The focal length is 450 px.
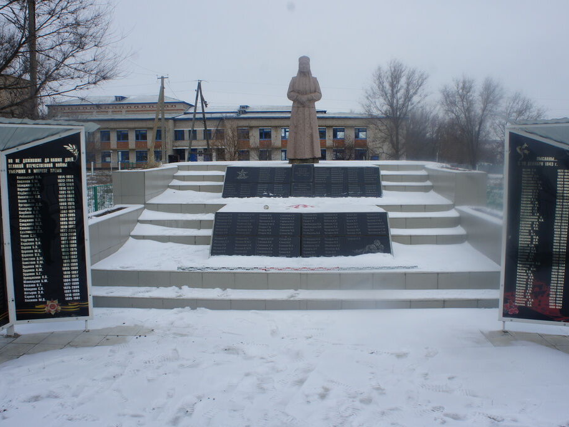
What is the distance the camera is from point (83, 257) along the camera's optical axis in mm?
5205

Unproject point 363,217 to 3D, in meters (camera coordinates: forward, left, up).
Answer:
(7.33, -1.29, -0.07)

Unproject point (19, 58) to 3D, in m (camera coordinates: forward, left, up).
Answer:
(10.93, 6.21, 3.62)

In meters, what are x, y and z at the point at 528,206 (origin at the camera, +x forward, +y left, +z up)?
(4.70, -2.58, 0.08)

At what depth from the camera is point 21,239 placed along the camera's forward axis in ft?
16.4

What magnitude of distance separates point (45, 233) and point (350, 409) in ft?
12.2

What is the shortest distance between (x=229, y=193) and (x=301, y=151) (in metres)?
2.50

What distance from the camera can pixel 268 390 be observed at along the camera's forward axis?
3.82 m

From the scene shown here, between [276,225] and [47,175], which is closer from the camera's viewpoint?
[47,175]

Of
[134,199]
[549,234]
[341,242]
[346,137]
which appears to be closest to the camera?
[549,234]

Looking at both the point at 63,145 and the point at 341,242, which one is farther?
the point at 341,242

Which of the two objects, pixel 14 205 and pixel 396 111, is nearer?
pixel 14 205

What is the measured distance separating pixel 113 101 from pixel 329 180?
44.1 metres

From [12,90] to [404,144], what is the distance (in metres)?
26.3

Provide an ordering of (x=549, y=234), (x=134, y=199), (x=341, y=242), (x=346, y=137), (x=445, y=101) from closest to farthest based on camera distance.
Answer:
(x=549, y=234) → (x=341, y=242) → (x=134, y=199) → (x=445, y=101) → (x=346, y=137)

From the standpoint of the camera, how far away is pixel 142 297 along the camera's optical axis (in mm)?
6069

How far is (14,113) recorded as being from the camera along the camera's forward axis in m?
11.0

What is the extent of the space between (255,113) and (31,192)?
4044cm

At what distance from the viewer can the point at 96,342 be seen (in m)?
4.94

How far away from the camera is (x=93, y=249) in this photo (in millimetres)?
6698

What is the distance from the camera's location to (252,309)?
592 centimetres

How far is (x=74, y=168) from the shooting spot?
507 centimetres

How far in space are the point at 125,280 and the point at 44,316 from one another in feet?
4.90
